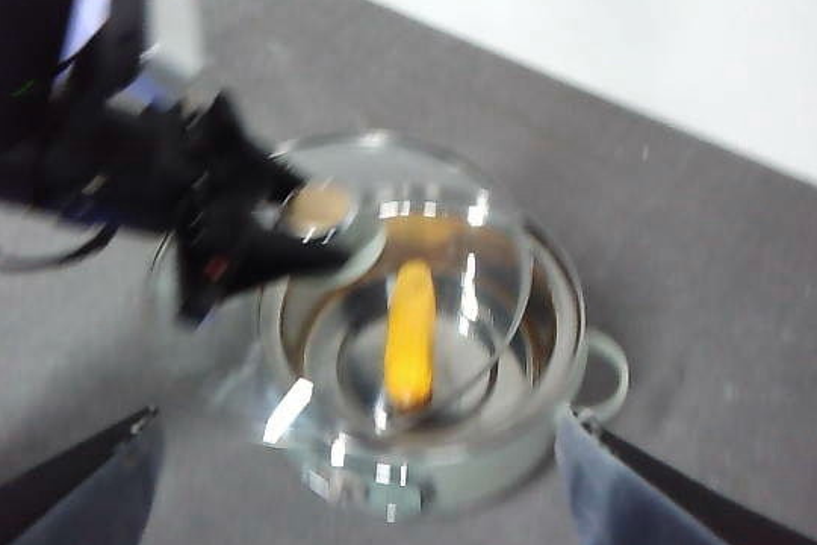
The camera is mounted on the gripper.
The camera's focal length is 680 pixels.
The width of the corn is 38 millimeters.
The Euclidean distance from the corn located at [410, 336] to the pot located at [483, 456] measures 129 millimeters.
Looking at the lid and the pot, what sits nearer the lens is the pot.
